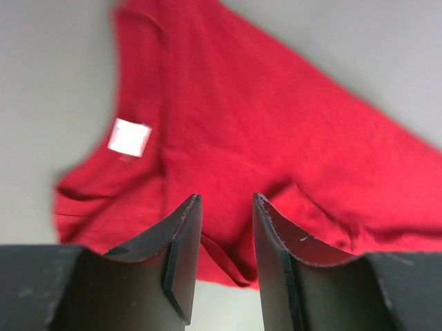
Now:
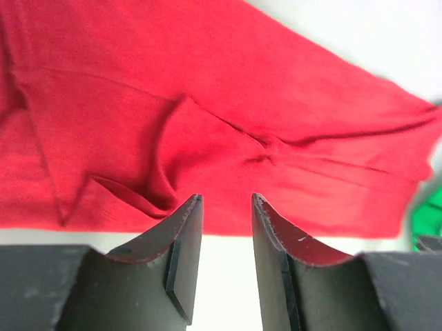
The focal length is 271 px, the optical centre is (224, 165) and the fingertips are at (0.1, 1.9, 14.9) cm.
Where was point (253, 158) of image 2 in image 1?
[336, 242]
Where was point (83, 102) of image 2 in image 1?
[206, 175]
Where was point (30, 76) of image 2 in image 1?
[175, 153]
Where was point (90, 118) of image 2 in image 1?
[207, 188]
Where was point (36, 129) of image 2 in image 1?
[166, 193]
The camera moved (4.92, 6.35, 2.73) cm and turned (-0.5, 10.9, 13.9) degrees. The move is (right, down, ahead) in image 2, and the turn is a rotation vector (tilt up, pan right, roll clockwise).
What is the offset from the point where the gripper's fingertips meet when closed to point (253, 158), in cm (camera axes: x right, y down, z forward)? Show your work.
Same point in image 1: (336, 242)
Lens distortion: small
Without the rotation = (336, 242) rotated by (0.5, -10.9, -13.9) degrees = (293, 213)
Disparity in y = 213 - 158 = 55 px
Pixels from centre = 213 - 165 = 48 px
Depth = (focal length * move down - pixels from centre * move ahead) / disparity = (271 * 6.35 - 48 * 2.73) / 55 = (1720.85 - 131.04) / 55 = 1589.81 / 55 = 28.9 cm
Right of the camera = (x - centre x) * depth / focal length = (253 - 224) * 28.9 / 271 = 3.1 cm
Down from the camera = (y - centre y) * depth / focal length = (158 - 165) * 28.9 / 271 = -0.7 cm
From the fingertips = (right, down, depth) - fingertips = (3.1, -0.7, 28.9) - (0.1, 1.9, 14.9) = (3.0, -2.6, 14.0) cm
Between the fingers? no
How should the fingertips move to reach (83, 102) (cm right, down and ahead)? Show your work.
Same point in image 1: (206, 175)
Lens distortion: small
Without the rotation = (206, 175) rotated by (0.5, -10.9, -13.9) degrees = (156, 183)
Disparity in y = 183 - 102 = 81 px
Pixels from centre = 183 - 165 = 18 px
Depth = (focal length * move down - pixels from centre * move ahead) / disparity = (271 * 6.35 - 18 * 2.73) / 81 = (1720.85 - 49.14) / 81 = 1671.71 / 81 = 20.6 cm
Right of the camera = (x - centre x) * depth / focal length = (83 - 224) * 20.6 / 271 = -10.7 cm
Down from the camera = (y - centre y) * depth / focal length = (102 - 165) * 20.6 / 271 = -4.8 cm
From the fingertips = (right, down, depth) - fingertips = (-10.7, -4.8, 20.6) - (0.1, 1.9, 14.9) = (-10.8, -6.7, 5.7) cm
Between the fingers? no
